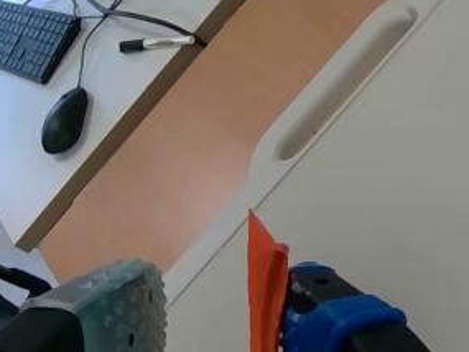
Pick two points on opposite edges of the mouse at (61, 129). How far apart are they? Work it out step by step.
Real span ≈ 9.6 cm
Edges: (54, 153), (76, 87)
Apparent span = √((76 - 54)² + (153 - 87)²) = 70 px
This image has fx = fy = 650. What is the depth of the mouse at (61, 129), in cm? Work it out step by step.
Depth = focal length × real span / apparent span = 650 × 9.6 / 70 = 89.1 cm
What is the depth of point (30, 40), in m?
1.000
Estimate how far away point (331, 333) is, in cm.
9.8
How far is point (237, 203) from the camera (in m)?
0.336
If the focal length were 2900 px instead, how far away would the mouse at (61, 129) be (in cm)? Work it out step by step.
Depth = focal length × real span / apparent span = 2900 × 9.6 / 70 = 397.7 cm
